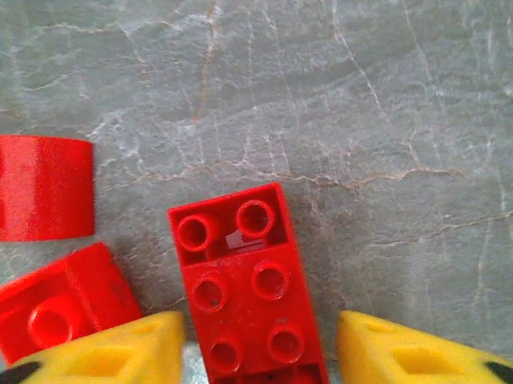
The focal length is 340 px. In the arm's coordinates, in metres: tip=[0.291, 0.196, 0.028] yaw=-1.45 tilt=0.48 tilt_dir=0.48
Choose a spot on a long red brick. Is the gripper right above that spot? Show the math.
Long red brick: pixel (248, 299)
Spot straight below the gripper: (261, 327)
Offset right in the picture ≈ -0.003 m
Offset up in the picture ≈ 0.010 m
Picture right, in the arm's axes = (cos(yaw), sin(yaw)) = (cos(-1.45), sin(-1.45)) = (0.121, -0.993)
Picture up, in the arm's axes = (-sin(yaw), cos(yaw)) = (0.993, 0.121)
Move = offset right × picture right + offset up × picture up = -0.003 × (0.121, -0.993) + 0.010 × (0.993, 0.121) = (0.010, 0.004) m
New position = tip + move = (0.291, 0.196) + (0.010, 0.004) = (0.301, 0.200) m
Length of the move = √(0.010² + 0.004²) = 0.011 m
Lined up (within 0.02 m)? 0.011 < 0.02, so yes
